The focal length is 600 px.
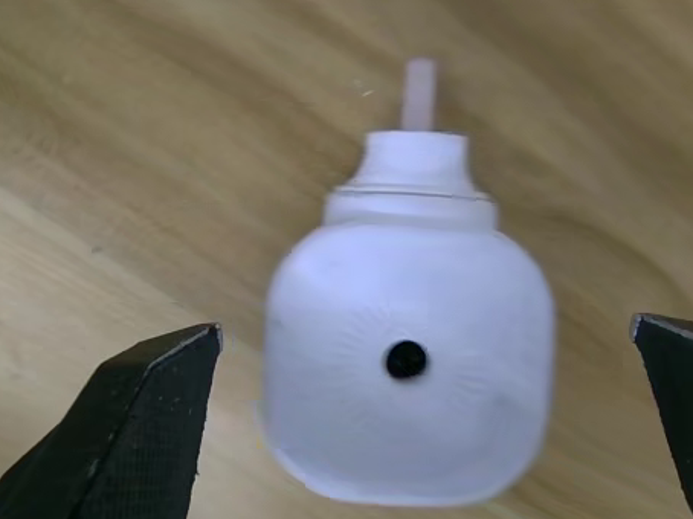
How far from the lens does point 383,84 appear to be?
0.15 m

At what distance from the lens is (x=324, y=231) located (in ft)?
0.36

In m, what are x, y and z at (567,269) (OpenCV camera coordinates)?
(0.055, 0.003, 0.147)

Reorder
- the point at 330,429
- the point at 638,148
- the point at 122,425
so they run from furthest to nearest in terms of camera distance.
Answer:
the point at 638,148, the point at 330,429, the point at 122,425

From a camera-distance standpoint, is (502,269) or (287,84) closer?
(502,269)

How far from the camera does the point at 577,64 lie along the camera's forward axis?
0.14 meters

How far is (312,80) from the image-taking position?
0.15 metres

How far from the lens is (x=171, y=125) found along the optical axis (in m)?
0.15

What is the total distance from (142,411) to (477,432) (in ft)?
0.19

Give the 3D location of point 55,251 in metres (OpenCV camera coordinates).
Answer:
(-0.072, -0.002, 0.151)

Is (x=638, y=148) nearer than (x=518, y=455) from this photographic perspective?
No

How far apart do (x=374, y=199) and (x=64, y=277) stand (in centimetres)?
8.6

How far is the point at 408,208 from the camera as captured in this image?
110 millimetres

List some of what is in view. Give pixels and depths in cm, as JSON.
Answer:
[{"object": "mosquito repellent heater", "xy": [408, 364], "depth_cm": 10.4}]

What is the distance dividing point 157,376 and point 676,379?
0.242ft

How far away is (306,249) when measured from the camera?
0.356 ft

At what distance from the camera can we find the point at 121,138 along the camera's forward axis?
5.84 inches

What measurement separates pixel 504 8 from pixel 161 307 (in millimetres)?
112
